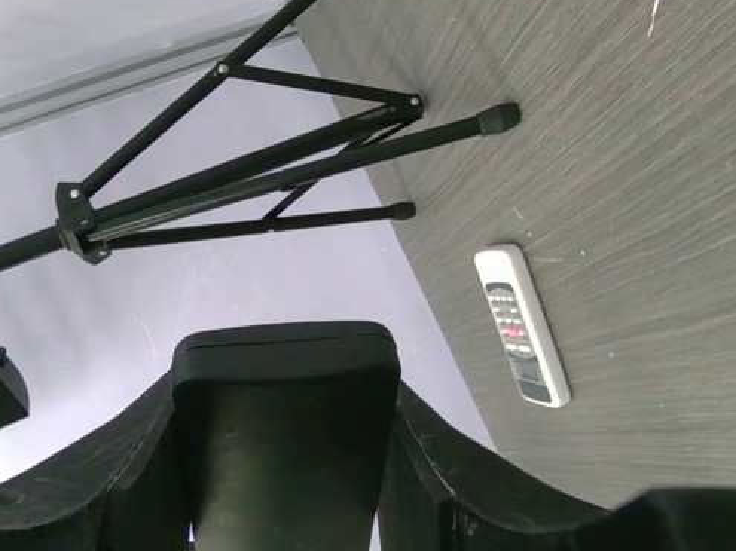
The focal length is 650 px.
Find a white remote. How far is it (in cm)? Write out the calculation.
Position in the image: (521, 323)
Edges: (494, 245), (550, 408)
Span in the image = sqrt((550 - 494)^2 + (408 - 245)^2) = 172 px
True span ≈ 13.6 cm
Depth = focal length * true span / span in the image = 650 * 13.6 / 172 = 51.4 cm
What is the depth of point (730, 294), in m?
0.321
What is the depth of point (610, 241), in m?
0.388
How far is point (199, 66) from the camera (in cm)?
80.4
